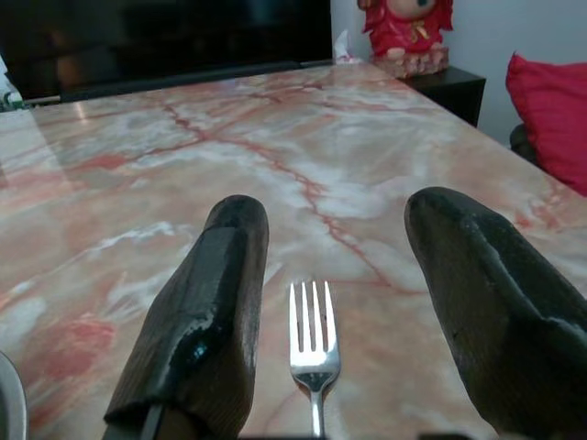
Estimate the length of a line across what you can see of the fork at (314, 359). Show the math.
Physical span ≈ 2.3 cm
Opposite edges: (290, 360), (339, 358)
Apparent span = √((339 − 290)² + (360 − 358)²) = 49 px
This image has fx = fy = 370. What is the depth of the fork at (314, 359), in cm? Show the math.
Depth = focal length × physical span / apparent span = 370 × 2.3 / 49 = 17.4 cm
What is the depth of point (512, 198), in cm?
27.8
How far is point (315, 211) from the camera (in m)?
0.291
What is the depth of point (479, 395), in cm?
7.1
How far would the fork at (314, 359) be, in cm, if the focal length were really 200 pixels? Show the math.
Depth = focal length × physical span / apparent span = 200 × 2.3 / 49 = 9.4 cm
